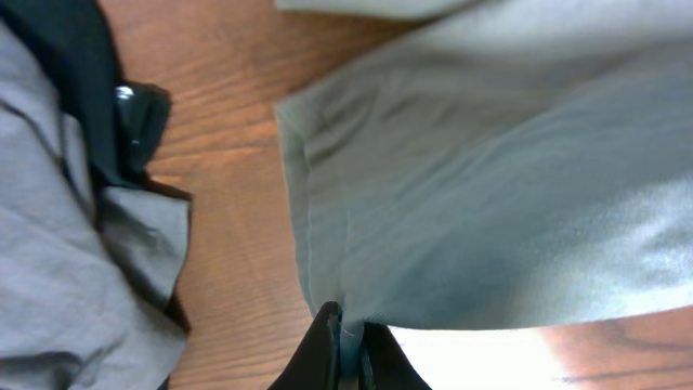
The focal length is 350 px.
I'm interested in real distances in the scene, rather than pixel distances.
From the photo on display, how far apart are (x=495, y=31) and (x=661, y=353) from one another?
0.868 ft

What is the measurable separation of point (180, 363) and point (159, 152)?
182 millimetres

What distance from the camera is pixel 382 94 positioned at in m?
0.278

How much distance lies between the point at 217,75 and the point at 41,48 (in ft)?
0.466

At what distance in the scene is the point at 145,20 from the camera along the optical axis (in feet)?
1.004

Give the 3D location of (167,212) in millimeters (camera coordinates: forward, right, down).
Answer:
(286, -149, 14)

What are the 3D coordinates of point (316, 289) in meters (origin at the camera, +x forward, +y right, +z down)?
(0.279, -0.026, 0.075)

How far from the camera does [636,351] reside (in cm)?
25.4

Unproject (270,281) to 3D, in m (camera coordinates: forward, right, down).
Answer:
(0.290, -0.066, 0.070)

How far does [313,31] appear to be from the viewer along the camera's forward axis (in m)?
0.287

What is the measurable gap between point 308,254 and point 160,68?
0.206m

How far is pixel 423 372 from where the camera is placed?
273 millimetres

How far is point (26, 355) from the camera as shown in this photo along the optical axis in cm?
26.3

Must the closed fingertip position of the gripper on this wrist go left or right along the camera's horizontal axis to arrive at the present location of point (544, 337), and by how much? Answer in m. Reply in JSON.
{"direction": "right", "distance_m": 0.147}

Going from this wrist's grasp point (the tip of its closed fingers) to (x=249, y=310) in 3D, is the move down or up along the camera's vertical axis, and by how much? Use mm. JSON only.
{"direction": "down", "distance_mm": 62}

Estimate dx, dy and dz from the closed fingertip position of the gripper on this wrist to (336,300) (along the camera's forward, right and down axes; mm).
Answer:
(177, -10, 47)

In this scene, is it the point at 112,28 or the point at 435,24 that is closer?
the point at 435,24

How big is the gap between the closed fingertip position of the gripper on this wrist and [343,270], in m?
0.177

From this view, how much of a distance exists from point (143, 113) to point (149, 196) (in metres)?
0.070

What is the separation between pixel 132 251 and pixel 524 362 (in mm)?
310

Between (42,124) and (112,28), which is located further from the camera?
(112,28)

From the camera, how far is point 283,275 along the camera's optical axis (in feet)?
0.946

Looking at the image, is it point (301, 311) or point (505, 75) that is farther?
point (301, 311)

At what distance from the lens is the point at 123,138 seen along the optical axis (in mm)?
289

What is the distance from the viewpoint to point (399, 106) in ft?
0.900
